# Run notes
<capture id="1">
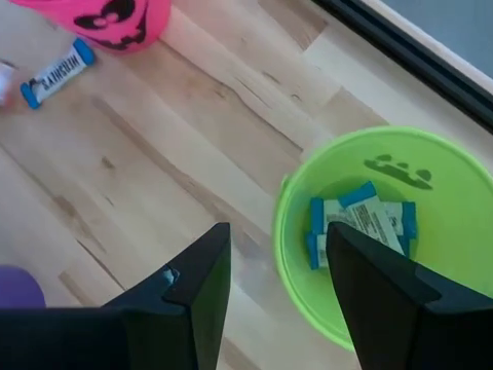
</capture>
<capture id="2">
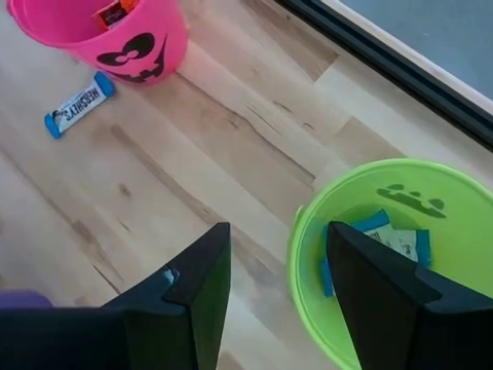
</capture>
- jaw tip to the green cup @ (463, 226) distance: 20.2 cm
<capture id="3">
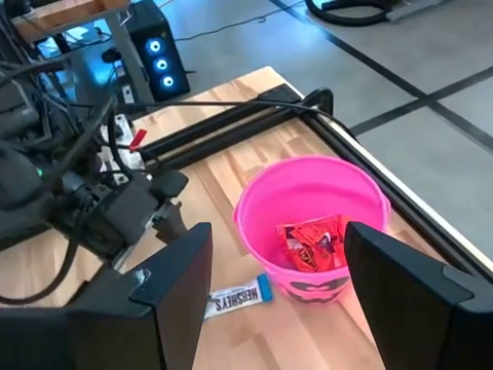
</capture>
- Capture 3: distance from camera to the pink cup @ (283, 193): 40.4 cm
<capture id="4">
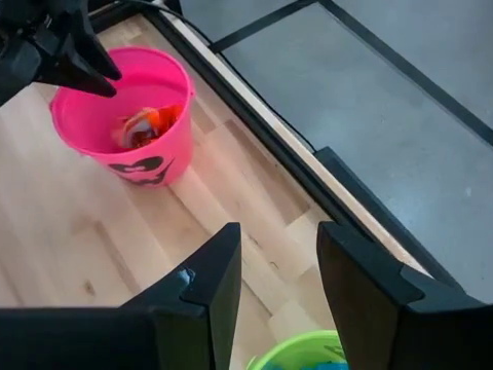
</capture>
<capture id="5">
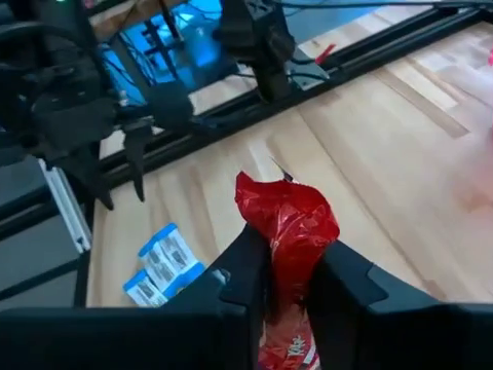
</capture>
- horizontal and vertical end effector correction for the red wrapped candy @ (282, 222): 0.4 cm left, 1.6 cm up
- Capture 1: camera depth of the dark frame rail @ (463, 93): 30.8 cm
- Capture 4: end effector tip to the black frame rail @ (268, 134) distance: 35.2 cm
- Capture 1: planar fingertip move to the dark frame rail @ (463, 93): 18.1 cm right, 2.5 cm up
